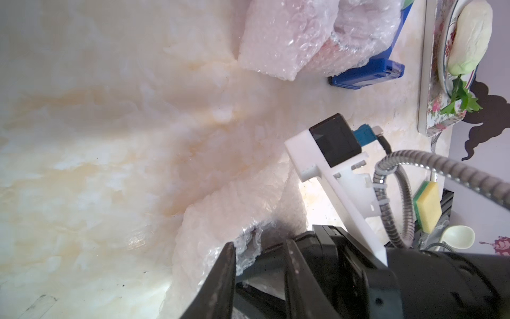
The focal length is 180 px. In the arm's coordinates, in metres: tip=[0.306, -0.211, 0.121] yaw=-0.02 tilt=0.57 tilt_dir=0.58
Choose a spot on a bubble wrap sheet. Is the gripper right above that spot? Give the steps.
Bubble wrap sheet: at (239, 222)
Spot straight below the gripper: (208, 191)
Gap right in the image ~ 0.007 m
Gap up in the image ~ -0.002 m
Image right, in the arm's axes = (cos(yaw), sin(yaw)) = (cos(-0.02), sin(-0.02)) = (1.000, -0.020)
Image up, in the arm's axes = (-sin(yaw), cos(yaw)) = (0.020, 1.000)
Move = gap right * image right + gap up * image up = 0.007 * (1.000, -0.020) + (-0.002) * (0.020, 1.000) = (0.007, -0.002) m
New position = tip + move = (0.306, -0.211) + (0.007, -0.002) = (0.313, -0.213) m
Distance to move = sqrt(0.007**2 + (-0.002)**2) = 0.007 m
Lined up (within 0.02 m)? 0.007 < 0.02, so yes
